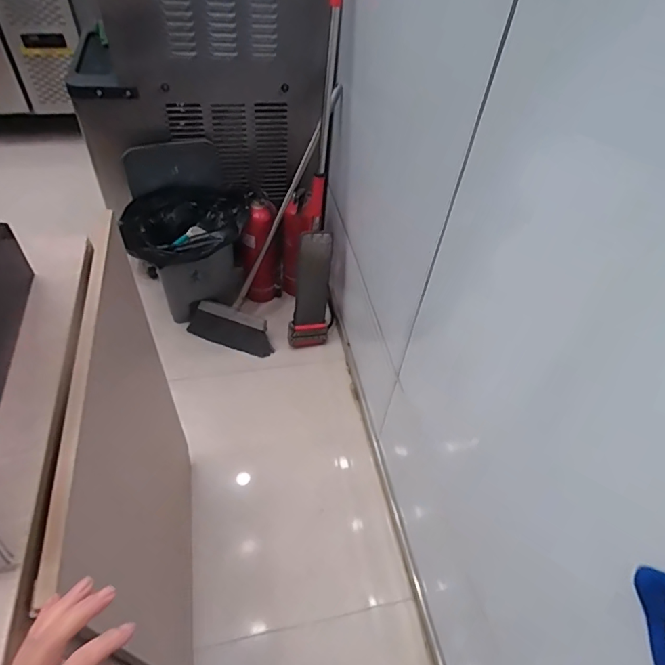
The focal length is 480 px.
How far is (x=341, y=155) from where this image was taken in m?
1.50

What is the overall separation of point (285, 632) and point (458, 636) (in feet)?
1.32

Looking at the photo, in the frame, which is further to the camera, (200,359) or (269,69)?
(200,359)

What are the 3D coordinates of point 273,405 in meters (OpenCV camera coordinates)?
(-0.197, 0.245, 1.594)

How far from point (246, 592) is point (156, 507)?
0.33m

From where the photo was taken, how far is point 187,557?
1.20 meters

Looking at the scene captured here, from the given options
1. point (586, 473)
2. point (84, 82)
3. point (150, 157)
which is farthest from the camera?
point (150, 157)

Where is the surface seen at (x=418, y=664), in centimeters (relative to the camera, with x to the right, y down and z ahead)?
(20.0, 77.0, 110.9)

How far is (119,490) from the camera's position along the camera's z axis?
1.10 m

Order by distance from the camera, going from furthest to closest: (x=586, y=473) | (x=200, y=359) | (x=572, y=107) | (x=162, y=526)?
(x=200, y=359)
(x=162, y=526)
(x=586, y=473)
(x=572, y=107)

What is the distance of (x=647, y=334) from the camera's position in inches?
34.40

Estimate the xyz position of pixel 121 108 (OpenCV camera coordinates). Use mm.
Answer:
(-624, -662, 1415)

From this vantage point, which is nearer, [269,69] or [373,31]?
[373,31]

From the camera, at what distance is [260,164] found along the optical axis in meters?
1.55

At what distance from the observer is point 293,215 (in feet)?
5.04

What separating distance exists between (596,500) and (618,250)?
0.50 metres

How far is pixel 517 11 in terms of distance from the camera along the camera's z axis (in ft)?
1.99

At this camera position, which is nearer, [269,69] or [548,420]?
[548,420]

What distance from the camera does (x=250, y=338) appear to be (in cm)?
166.4

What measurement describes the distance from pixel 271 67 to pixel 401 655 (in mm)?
1579

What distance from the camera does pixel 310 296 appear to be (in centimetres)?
160.3

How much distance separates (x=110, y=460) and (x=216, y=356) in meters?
0.58

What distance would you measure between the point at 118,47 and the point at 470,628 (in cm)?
172.1
